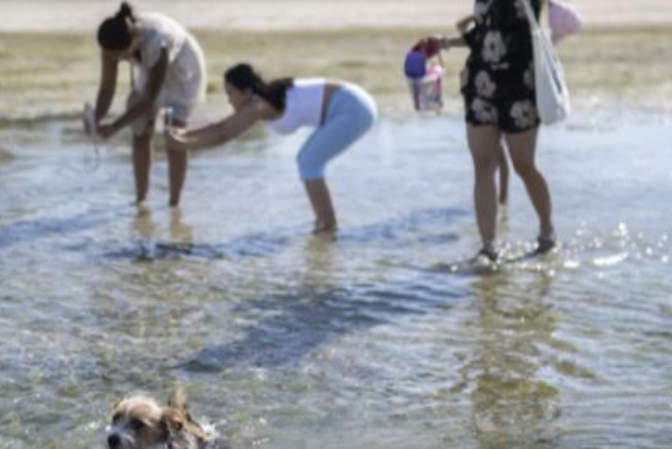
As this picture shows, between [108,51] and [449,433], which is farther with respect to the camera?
[108,51]

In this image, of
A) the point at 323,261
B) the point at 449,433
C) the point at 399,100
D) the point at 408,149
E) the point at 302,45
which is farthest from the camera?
the point at 302,45

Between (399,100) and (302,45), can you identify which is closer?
(399,100)

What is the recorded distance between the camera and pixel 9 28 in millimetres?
32842

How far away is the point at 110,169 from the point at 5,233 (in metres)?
3.49

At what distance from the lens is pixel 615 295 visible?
846cm

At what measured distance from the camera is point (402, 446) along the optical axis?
18.9ft

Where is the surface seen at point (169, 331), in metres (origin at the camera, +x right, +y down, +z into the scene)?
(-0.89, 0.57, 7.55)

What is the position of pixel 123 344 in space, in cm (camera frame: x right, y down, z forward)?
(-109, 62, 725)

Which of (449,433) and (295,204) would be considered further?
(295,204)

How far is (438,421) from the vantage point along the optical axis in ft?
20.0

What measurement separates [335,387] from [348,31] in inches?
1062

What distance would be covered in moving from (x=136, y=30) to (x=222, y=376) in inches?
186

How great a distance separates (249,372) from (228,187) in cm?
598

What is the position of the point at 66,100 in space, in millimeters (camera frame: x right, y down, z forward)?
(-3739, -1710, 19398)

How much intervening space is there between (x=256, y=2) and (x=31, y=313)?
4576 cm

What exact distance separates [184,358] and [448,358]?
1.30 meters

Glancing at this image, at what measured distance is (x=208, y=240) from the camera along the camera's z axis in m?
10.1

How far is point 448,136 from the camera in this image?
53.4 ft

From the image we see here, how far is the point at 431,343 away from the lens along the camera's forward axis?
738cm

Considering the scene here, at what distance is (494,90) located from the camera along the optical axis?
9.29 meters

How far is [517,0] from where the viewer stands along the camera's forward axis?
9109mm

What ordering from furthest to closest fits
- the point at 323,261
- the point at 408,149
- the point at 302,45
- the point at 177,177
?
the point at 302,45, the point at 408,149, the point at 177,177, the point at 323,261
